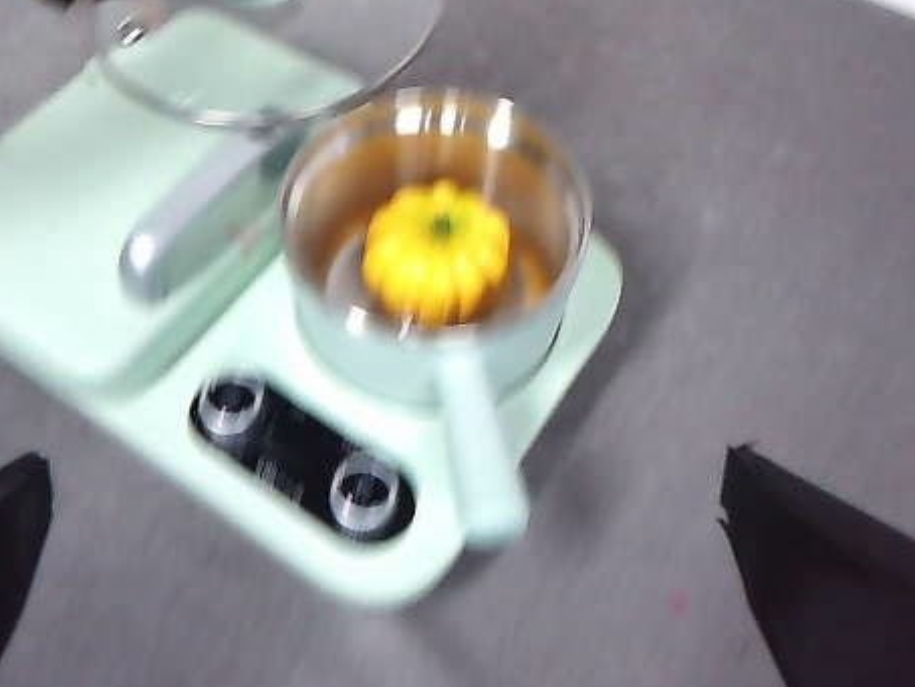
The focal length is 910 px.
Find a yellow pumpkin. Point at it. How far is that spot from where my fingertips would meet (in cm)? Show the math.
Where the fingertips would meet: pixel (392, 481), depth ≈ 12.3 cm
Yellow pumpkin: pixel (438, 240), depth ≈ 48.2 cm
Ahead = object depth - fingertip depth = 48.2 - 12.3 = 35.9 cm
Right of the fingertips ≈ 2.7 cm
Down from the fingertips ≈ -4.2 cm
Distance = √(ahead² + right² + down²) = √(35.9² + 2.7² + (-4.2)²) = 36.2 cm
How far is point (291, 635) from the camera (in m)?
0.478
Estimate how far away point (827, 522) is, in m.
0.098
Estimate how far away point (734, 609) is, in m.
0.483
